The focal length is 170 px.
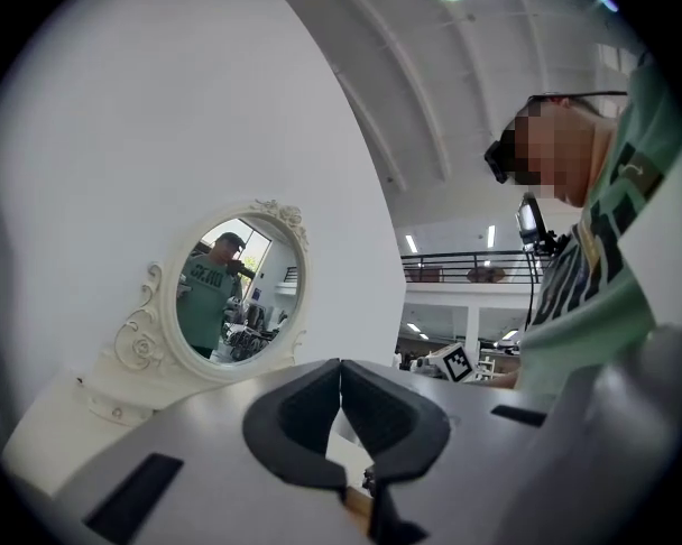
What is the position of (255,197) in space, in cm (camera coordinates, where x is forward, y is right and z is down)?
(56.8, -32.0, -28.2)

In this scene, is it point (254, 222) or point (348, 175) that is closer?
point (254, 222)

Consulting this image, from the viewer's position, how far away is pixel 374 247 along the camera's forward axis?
4.412 feet

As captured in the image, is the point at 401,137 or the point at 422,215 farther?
the point at 422,215

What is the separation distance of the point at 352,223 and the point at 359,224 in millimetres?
85

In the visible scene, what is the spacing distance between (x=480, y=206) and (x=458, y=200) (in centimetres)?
70.1

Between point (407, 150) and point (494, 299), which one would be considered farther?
point (407, 150)

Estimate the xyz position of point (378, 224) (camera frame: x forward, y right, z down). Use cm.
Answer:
(143.9, 32.8, -41.8)

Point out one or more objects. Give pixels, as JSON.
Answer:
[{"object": "mirror", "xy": [232, 287]}]

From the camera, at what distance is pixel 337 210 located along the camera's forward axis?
37.66 inches

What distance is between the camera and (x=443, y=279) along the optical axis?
3.780 meters

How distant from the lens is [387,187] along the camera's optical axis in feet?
17.222

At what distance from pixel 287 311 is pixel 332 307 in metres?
0.266

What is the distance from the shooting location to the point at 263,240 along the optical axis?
0.632 m

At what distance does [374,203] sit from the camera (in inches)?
54.91

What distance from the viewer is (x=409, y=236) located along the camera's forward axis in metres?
5.348

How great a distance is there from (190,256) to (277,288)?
0.354 m

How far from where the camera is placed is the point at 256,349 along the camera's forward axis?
0.591m
